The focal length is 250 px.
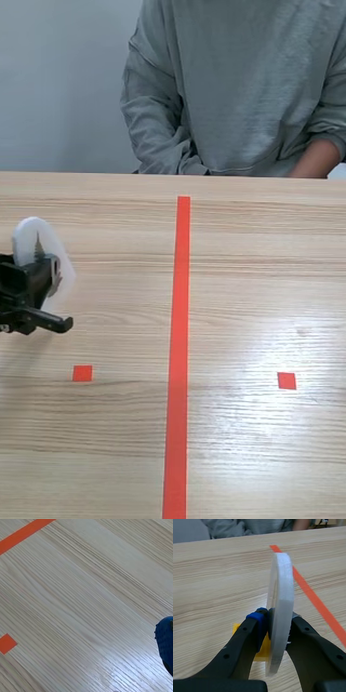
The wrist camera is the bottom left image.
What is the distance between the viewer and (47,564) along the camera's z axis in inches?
13.76

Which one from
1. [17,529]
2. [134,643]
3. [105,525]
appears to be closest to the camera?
[134,643]

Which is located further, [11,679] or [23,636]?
[23,636]

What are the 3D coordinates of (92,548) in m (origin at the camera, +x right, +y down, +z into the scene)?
(0.008, -0.085, 0.378)

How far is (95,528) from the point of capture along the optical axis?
1.319 feet

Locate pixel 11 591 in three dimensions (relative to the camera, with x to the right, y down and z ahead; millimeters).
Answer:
(-98, -18, 317)

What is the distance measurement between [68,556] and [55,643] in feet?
0.451

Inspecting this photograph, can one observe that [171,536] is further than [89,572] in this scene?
Yes

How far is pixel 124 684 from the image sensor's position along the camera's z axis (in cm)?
27.8

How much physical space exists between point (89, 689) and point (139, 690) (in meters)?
0.058

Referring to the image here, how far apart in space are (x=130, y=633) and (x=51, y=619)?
0.101 meters

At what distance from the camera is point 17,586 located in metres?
0.323

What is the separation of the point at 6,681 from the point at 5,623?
71 mm

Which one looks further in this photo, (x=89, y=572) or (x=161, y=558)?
(x=161, y=558)

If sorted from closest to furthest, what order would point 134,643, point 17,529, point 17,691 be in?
point 17,691
point 134,643
point 17,529

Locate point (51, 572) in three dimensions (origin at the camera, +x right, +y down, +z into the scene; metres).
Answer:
(-0.048, -0.045, 0.343)

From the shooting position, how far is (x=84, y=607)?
32.3cm

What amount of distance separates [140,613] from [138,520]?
182 mm

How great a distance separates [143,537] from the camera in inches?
16.07

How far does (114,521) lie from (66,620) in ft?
0.668

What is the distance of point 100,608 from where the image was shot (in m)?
0.325

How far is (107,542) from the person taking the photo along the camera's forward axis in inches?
15.35

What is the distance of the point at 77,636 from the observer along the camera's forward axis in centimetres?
29.9
